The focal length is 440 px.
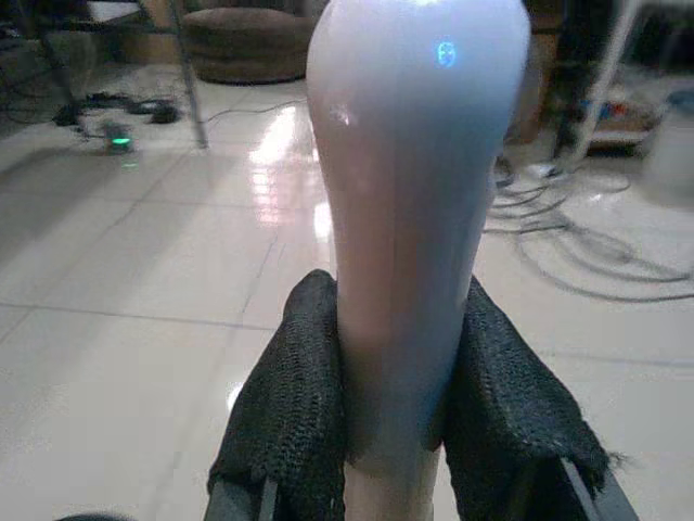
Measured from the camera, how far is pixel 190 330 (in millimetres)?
967

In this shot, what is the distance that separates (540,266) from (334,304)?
45.26 inches

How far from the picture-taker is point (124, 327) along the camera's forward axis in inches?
38.49

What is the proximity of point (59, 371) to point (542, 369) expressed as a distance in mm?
1048

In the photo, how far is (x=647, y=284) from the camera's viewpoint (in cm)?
105.8

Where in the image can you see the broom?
[418, 216]

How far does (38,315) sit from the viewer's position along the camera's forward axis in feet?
3.308

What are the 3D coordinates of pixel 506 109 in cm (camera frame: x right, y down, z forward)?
(2.2, -2.2, 6.2)

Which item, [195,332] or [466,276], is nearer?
[466,276]

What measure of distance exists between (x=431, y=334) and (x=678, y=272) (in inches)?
51.06

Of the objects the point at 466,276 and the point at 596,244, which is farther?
the point at 596,244

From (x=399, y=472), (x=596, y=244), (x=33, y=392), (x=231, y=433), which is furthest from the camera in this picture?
(x=596, y=244)

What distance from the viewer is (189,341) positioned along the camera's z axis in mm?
946

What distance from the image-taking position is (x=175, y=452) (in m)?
0.775

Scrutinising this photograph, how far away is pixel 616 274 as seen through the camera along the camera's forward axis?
1.088 m

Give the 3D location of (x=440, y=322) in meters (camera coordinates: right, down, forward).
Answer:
(0.013, 0.008, 0.062)

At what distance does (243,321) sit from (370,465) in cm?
94.1

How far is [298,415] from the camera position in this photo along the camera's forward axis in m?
0.056
